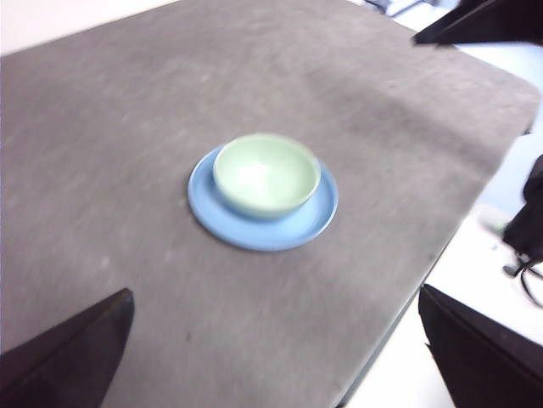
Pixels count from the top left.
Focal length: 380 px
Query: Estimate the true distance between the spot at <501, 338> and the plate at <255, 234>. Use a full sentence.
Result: The direct distance between the spot at <501, 338> and the plate at <255, 234> works out to 41.4 cm.
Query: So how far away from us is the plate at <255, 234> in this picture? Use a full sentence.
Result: The camera sees the plate at <255, 234> at a depth of 49.3 cm.
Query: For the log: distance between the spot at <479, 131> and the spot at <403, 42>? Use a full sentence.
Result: The distance from the spot at <479, 131> to the spot at <403, 42> is 33.4 cm.
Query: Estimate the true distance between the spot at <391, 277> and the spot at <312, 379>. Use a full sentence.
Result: The direct distance between the spot at <391, 277> and the spot at <312, 379> works out to 16.6 cm.
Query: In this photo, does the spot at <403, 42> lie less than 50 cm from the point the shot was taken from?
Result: no
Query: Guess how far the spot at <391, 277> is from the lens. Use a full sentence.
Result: As far as I can tell, the spot at <391, 277> is 48.5 cm from the camera.
